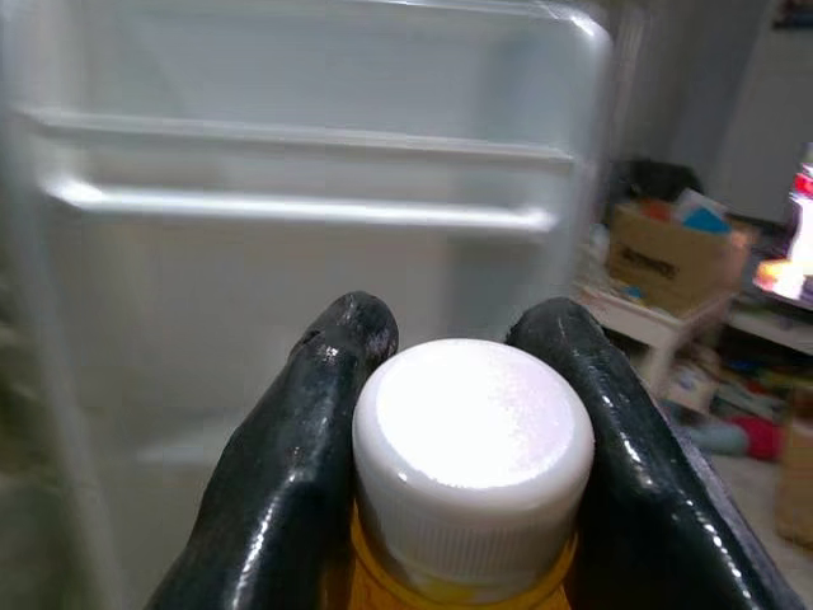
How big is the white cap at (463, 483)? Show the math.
Actual size: about 3.0 cm
Endpoints: (445, 582), (491, 342)
Size in the image = sqrt((491 - 445)^2 + (582 - 342)^2) = 244 px
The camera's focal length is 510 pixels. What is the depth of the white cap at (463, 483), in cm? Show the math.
Distance from the camera = focal length * actual size / size in the image = 510 * 3.0 / 244 = 6.3 cm
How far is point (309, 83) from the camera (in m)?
0.340
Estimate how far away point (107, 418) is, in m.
0.402
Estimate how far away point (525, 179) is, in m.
0.333
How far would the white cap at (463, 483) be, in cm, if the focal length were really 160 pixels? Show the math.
Distance from the camera = focal length * actual size / size in the image = 160 * 3.0 / 244 = 2.0 cm
